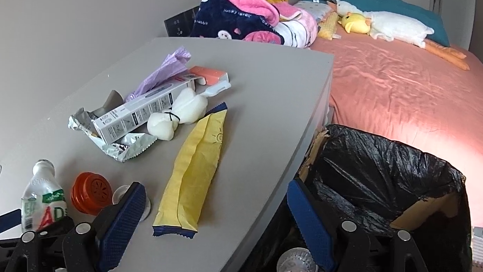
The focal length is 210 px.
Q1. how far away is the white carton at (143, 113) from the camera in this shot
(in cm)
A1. 25.3 centimeters

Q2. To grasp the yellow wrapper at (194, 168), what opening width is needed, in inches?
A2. 1.4 inches

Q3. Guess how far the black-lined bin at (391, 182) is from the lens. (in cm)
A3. 28.4 centimeters

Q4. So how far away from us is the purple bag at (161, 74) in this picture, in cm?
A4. 24.3 centimeters

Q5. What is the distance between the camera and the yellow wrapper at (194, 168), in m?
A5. 0.183 meters

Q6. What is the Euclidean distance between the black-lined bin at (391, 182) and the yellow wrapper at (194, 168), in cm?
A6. 35.7 centimeters

